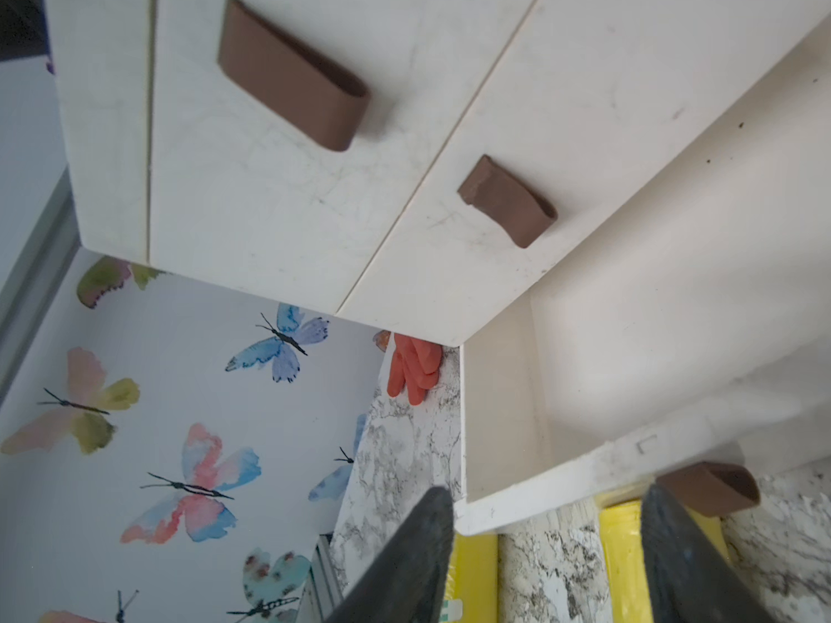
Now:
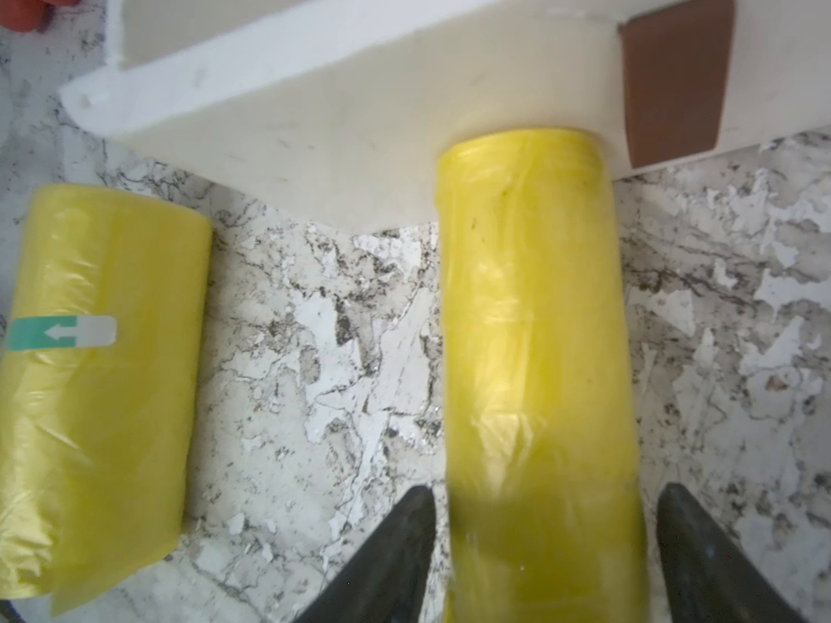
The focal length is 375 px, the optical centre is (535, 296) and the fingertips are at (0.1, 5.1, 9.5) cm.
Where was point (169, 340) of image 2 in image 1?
[483, 610]
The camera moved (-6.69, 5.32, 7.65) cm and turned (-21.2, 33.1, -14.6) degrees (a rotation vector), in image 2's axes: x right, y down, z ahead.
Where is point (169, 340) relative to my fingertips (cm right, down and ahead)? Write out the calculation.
Same point in image 1: (483, 610)
Lens distortion: small, but non-square pixels can throw off triangulation
Depth ≈ 14.5 cm
Right of the camera = (x - centre x) * depth / focal length = (169 - 535) * 14.5 / 375 = -14.2 cm
Down from the camera = (y - centre y) * depth / focal length = (340 - 296) * 14.5 / 375 = 1.7 cm
Offset = (right, down, depth) - fingertips = (-14.2, 1.7, 14.5) - (0.1, 5.1, 9.5) = (-14.3, -3.4, 5.0) cm
Is that point where the fingertips would close? no
